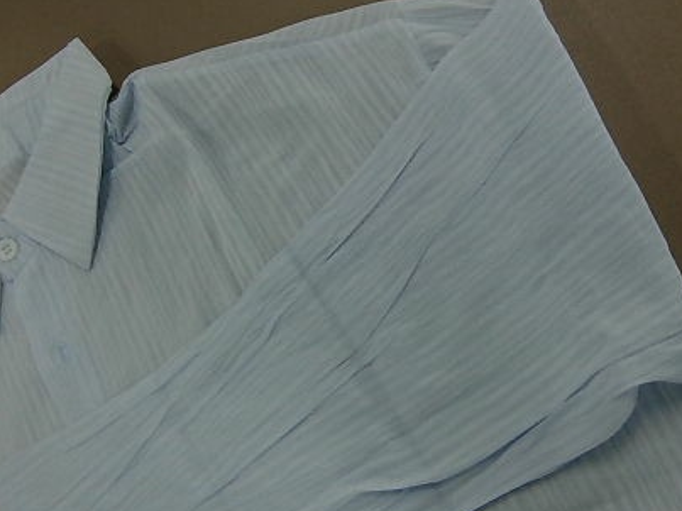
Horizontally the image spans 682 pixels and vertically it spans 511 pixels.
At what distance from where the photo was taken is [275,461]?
364mm

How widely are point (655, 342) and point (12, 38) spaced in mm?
381

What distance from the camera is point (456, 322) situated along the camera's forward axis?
1.121 feet

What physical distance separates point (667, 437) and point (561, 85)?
0.15m

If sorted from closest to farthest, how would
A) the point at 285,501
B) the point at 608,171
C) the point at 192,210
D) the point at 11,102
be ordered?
the point at 608,171
the point at 285,501
the point at 192,210
the point at 11,102

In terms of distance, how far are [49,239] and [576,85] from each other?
28.1 cm

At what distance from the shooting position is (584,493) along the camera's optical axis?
1.043ft

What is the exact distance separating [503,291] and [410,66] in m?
0.11

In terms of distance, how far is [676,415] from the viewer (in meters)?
0.31

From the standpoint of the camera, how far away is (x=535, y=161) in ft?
1.09

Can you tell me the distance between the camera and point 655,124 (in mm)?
325

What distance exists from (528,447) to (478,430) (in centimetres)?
2.2

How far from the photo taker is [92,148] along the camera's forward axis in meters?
0.42

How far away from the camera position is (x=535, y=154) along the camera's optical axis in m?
0.33

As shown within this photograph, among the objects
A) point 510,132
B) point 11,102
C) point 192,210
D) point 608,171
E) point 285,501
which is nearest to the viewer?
point 608,171

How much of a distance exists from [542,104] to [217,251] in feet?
0.56

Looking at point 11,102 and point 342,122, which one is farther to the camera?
point 11,102

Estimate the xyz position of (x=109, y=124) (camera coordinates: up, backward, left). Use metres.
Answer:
(0.070, -0.416, 0.124)

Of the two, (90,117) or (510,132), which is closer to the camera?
(510,132)

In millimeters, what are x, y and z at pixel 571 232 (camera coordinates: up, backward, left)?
(9, -321, -95)

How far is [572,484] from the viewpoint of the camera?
1.048 feet

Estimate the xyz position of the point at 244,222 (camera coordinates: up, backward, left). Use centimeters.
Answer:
(1.6, -38.6, 4.8)

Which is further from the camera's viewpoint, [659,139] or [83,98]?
[83,98]
